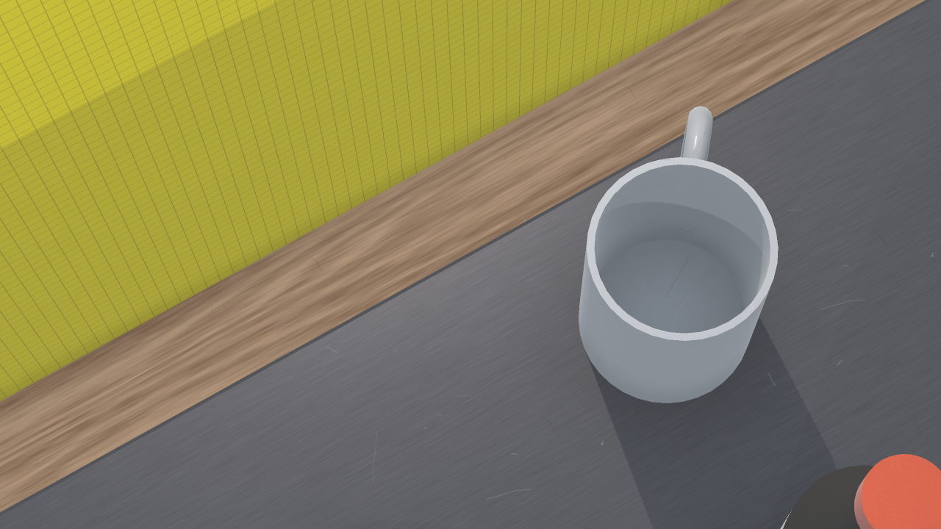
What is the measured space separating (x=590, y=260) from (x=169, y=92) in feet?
1.93

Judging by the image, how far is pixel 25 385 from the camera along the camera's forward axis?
73.99 inches

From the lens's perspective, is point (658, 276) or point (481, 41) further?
point (481, 41)

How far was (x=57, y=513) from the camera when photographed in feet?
3.52

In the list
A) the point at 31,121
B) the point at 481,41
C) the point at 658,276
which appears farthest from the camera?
the point at 481,41

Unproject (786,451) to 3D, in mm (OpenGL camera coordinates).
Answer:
(134, -80, -1078)

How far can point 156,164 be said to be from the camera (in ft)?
5.32

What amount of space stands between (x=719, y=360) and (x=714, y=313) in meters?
0.06

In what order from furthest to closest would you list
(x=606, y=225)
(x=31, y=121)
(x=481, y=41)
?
(x=481, y=41) → (x=31, y=121) → (x=606, y=225)

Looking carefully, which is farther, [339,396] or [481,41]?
[481,41]

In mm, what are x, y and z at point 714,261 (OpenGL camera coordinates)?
(106, 1, -1098)

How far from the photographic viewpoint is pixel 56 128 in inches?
58.33

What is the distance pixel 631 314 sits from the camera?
1.09 metres

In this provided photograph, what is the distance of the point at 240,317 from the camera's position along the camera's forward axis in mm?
1897

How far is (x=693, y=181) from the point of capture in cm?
101.9

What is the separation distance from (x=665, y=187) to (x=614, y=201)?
30 millimetres

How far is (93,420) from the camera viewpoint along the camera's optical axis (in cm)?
187.6

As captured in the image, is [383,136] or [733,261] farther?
[383,136]

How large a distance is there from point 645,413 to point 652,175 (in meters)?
0.12

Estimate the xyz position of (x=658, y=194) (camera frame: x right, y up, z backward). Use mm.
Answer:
(77, 29, -1035)

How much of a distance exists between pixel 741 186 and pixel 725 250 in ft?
0.28

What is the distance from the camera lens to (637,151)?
6.329 ft

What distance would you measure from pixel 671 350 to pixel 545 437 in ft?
0.35
